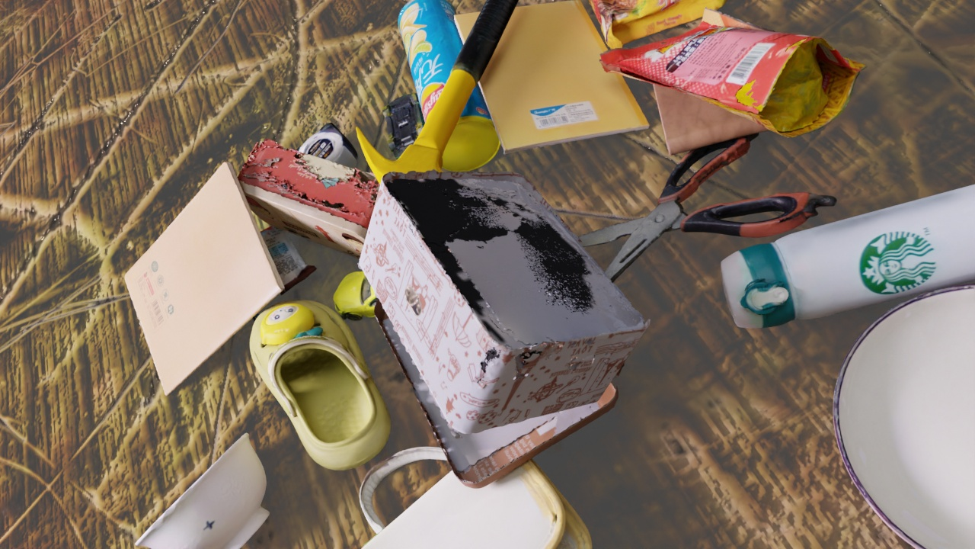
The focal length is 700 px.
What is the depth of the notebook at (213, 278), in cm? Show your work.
Edges: (229, 163), (165, 393)
Physical size across the line of sight ≈ 23.8 cm
Size in the image = √((229 − 165)² + (393 − 163)²) = 239 px
Distance from the camera = focal length × physical size ÷ size in the image = 700 × 23.8 ÷ 239 = 69.7 cm
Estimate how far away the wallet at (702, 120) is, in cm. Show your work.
Edges: (662, 128), (765, 128)
Physical size across the line of sight ≈ 9.3 cm
Size in the image = 765 − 662 = 103 px
Distance from the camera = focal length × physical size ÷ size in the image = 700 × 9.3 ÷ 103 = 63.2 cm
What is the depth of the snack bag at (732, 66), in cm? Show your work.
Edges: (615, 49), (825, 125)
Physical size across the line of sight ≈ 19.2 cm
Size in the image = √((825 − 615)² + (125 − 49)²) = 223 px
Distance from the camera = focal length × physical size ÷ size in the image = 700 × 19.2 ÷ 223 = 60.3 cm
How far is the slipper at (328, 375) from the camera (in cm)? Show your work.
Edges: (273, 305), (369, 460)
Physical size across the line of sight ≈ 16.0 cm
Size in the image = √((369 − 273)² + (460 − 305)²) = 182 px
Distance from the camera = focal length × physical size ÷ size in the image = 700 × 16.0 ÷ 182 = 61.5 cm
